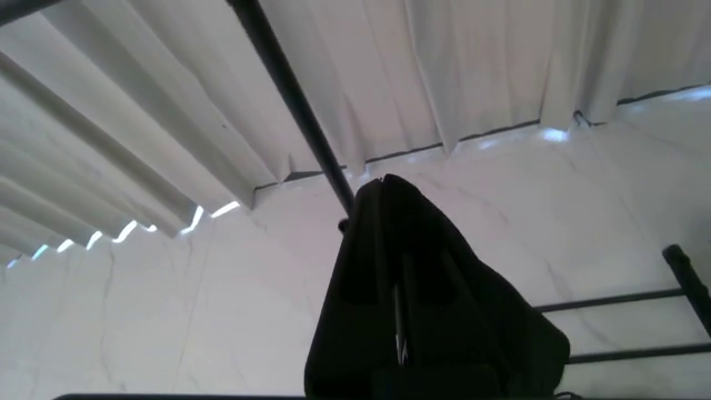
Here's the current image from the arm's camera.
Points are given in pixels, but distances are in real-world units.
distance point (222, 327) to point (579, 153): 1.46 m
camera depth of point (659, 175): 1.17 m
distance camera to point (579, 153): 1.30 m
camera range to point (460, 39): 1.14 m
